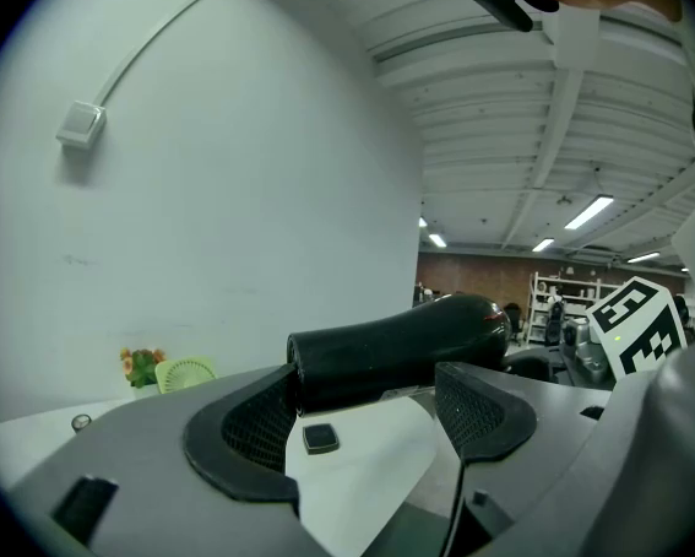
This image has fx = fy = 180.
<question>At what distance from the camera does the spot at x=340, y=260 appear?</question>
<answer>Roughly 81.0 cm.</answer>
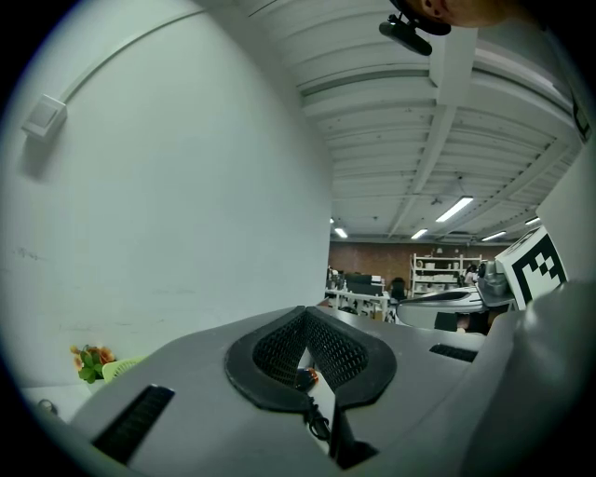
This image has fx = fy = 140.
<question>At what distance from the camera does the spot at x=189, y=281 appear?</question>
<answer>Roughly 35.4 cm.</answer>
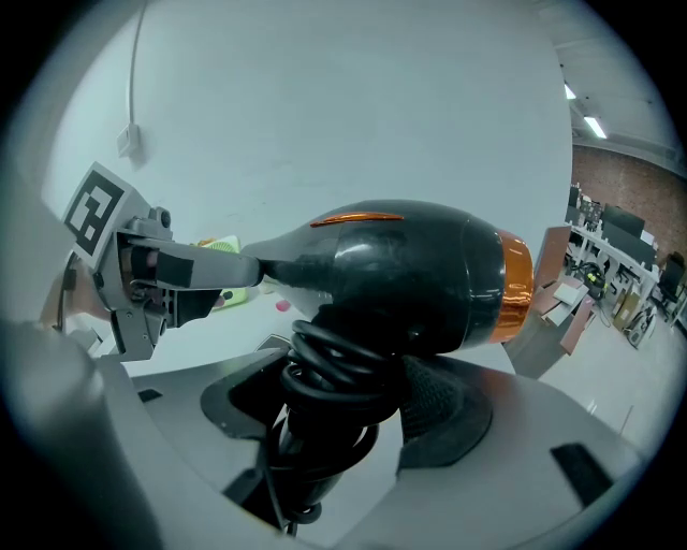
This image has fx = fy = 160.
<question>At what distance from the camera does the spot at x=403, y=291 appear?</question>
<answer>Roughly 7.8 cm.</answer>
